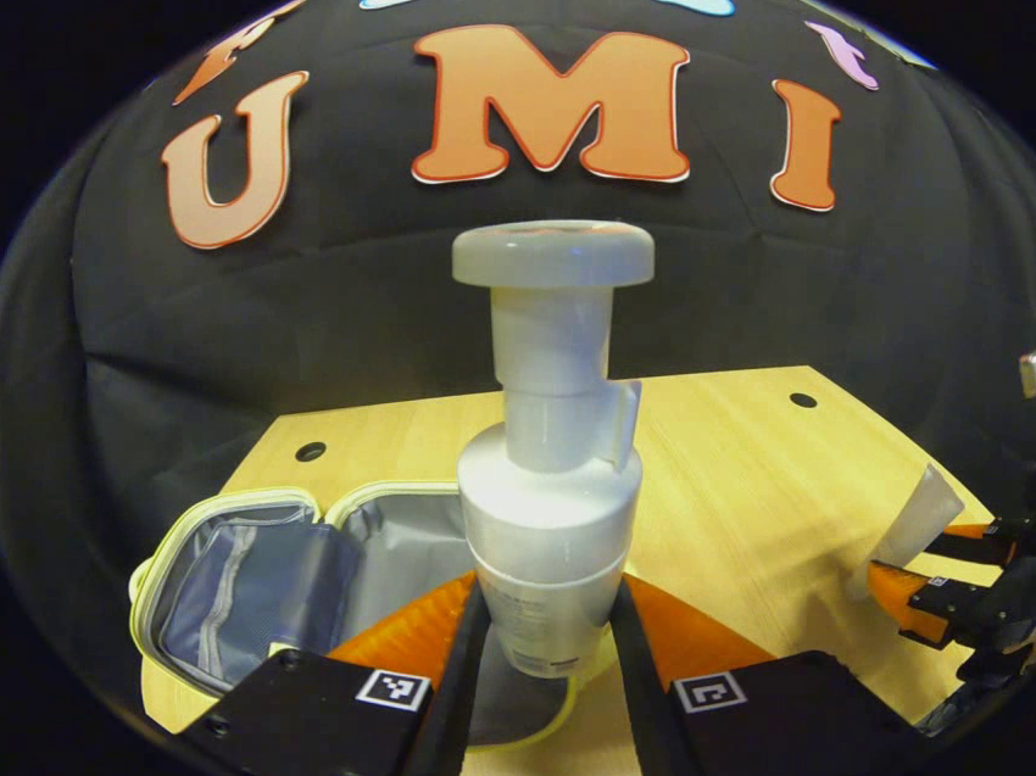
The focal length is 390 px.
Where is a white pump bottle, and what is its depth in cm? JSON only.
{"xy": [550, 464], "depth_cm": 8.7}
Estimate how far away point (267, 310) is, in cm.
48.3
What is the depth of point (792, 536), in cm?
36.7
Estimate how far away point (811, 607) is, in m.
0.28
